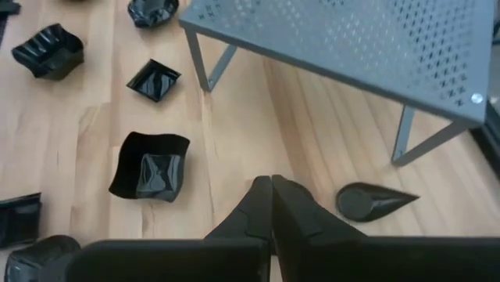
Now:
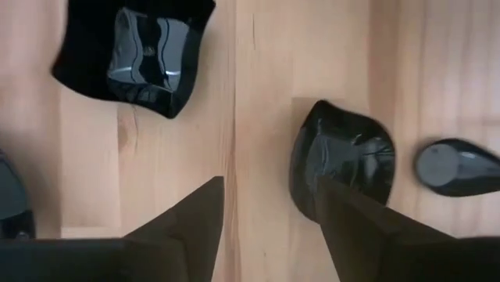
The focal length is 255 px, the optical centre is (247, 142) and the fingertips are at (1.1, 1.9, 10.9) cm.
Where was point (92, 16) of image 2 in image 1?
[130, 161]
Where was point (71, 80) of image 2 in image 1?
[119, 192]
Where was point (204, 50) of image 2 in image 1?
[189, 165]
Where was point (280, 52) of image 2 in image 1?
[234, 157]
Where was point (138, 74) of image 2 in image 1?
[154, 186]
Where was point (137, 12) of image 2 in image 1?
[153, 154]
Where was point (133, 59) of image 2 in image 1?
[151, 179]
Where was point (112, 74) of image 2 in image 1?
[140, 189]
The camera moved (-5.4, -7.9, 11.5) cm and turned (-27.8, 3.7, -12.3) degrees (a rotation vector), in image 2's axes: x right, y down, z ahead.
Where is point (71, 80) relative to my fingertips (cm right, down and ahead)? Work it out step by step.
In image 1: (119, 192)
Lens distortion: small
Without the rotation = (119, 192) rotated by (27.8, -3.7, 12.3) degrees = (96, 32)
Parallax in y = 32 - 80 = -48 px
Pixels from centre = 32 - 142 = -110 px
Depth = (focal length * move down - pixels from centre * move ahead) / parallax = (255 * (-7.9) - (-110) * 11.5) / (-48) = (-2014.5 - (-1265)) / (-48) = -749.5 / (-48) = 15.6 cm
Right of the camera ~ -10.9 cm
Down from the camera ~ -3.9 cm
From the fingertips = (right, down, depth) - fingertips = (-10.9, -3.9, 15.6) - (1.1, 1.9, 10.9) = (-12.0, -5.8, 4.7) cm
Between the fingers? no
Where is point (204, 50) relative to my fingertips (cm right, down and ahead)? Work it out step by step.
In image 1: (189, 165)
Lens distortion: small
Without the rotation = (189, 165) rotated by (27.8, -3.7, 12.3) degrees = (175, 19)
Parallax in y = 19 - 50 = -31 px
Pixels from centre = 19 - 142 = -123 px
Depth = (focal length * move down - pixels from centre * move ahead) / parallax = (255 * (-7.9) - (-123) * 11.5) / (-31) = (-2014.5 - (-1414.5)) / (-31) = -600 / (-31) = 19.4 cm
Right of the camera = (x - centre x) * depth / focal length = (204 - 247) * 19.4 / 255 = -3.3 cm
Down from the camera = (y - centre y) * depth / focal length = (50 - 142) * 19.4 / 255 = -7.0 cm
From the fingertips = (right, down, depth) - fingertips = (-3.3, -7.0, 19.4) - (1.1, 1.9, 10.9) = (-4.4, -8.9, 8.5) cm
Between the fingers? no
